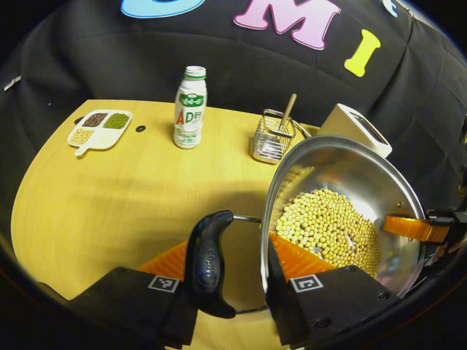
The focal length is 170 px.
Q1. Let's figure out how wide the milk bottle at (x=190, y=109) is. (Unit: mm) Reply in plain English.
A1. In reality, the milk bottle at (x=190, y=109) is 59 mm wide.

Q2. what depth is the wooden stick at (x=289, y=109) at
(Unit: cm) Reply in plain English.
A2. The camera is separated from the wooden stick at (x=289, y=109) by 41.1 cm.

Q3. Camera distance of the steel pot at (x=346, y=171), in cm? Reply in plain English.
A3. The distance between the lens and the steel pot at (x=346, y=171) is 21.9 cm.

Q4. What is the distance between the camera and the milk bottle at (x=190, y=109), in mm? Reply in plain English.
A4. From the viewpoint of this photo, the milk bottle at (x=190, y=109) is 317 mm away.

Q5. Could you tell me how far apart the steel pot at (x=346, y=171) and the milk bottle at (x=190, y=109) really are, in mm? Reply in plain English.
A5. As the crow flies, the steel pot at (x=346, y=171) to the milk bottle at (x=190, y=109) is 301 mm.

